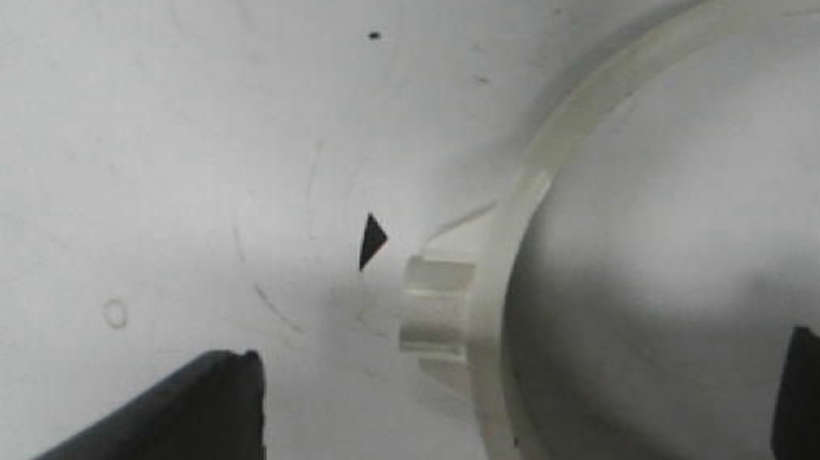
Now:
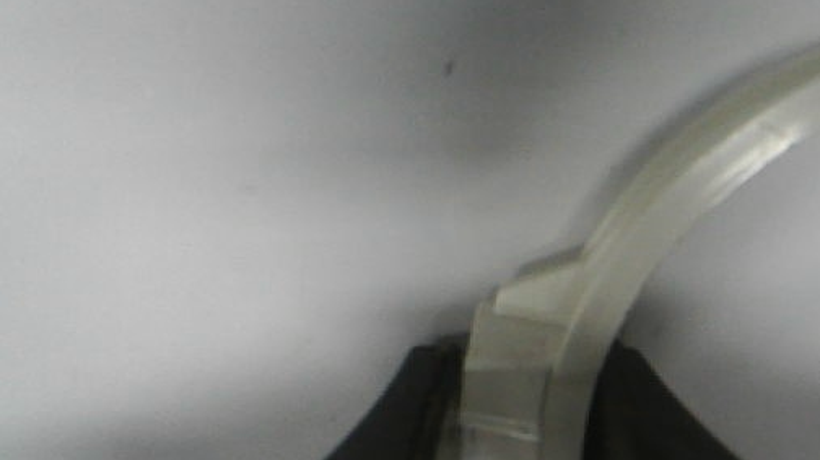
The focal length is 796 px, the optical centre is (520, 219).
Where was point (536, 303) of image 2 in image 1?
moved
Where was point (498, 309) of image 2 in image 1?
moved
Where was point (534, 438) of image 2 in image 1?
moved
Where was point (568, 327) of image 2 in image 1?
moved
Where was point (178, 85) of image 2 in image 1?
out of view
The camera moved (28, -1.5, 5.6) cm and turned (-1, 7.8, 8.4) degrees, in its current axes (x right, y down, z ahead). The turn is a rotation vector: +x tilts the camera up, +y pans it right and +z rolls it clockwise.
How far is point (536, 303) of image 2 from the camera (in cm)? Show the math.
In image 1: it moved, so can't triangulate
Estimated depth ≈ 11.6 cm
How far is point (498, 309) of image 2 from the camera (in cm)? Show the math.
In image 1: it moved, so can't triangulate
Estimated depth ≈ 11.6 cm
